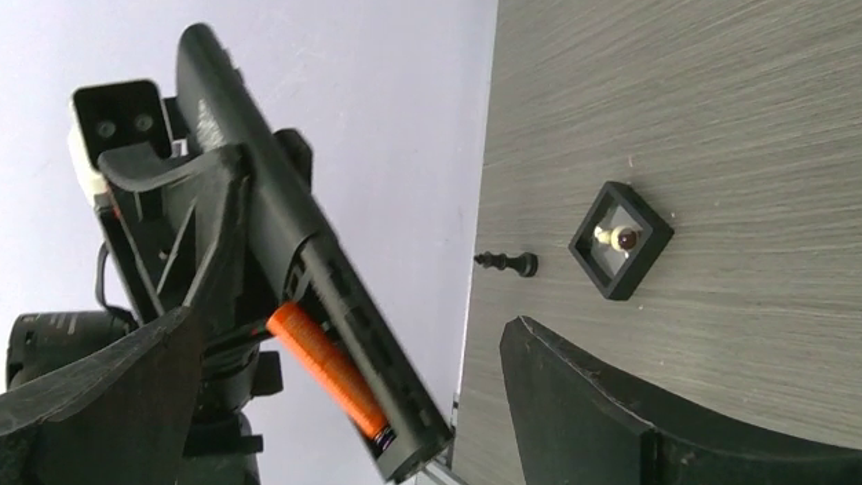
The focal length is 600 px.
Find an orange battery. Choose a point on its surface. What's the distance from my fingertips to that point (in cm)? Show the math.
Where the fingertips would meet: pixel (350, 330), depth ≈ 14.9 cm
Orange battery: pixel (296, 329), depth ≈ 16.1 cm
Forward = object depth - fingertip depth = 16.1 - 14.9 = 1.2 cm
Right of the fingertips ≈ -1.5 cm
Down from the fingertips ≈ 0.1 cm
Total distance = √(forward² + right² + down²) = √(1.2² + (-1.5)² + 0.1²) = 1.9 cm
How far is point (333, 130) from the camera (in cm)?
72.4
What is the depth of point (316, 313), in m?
0.162
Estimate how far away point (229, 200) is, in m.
0.172
